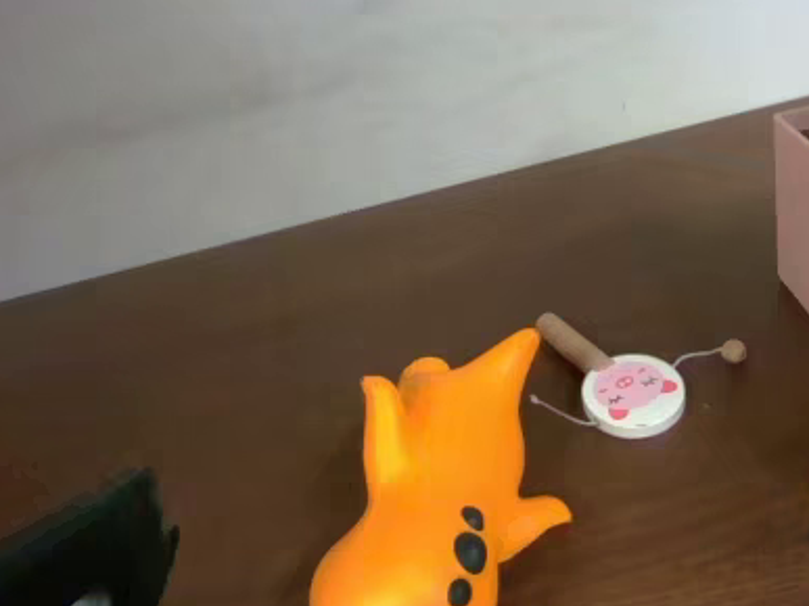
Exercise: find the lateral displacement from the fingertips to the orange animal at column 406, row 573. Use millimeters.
29 millimeters to the left

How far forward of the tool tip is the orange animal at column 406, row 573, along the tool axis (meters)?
Around 0.076 meters

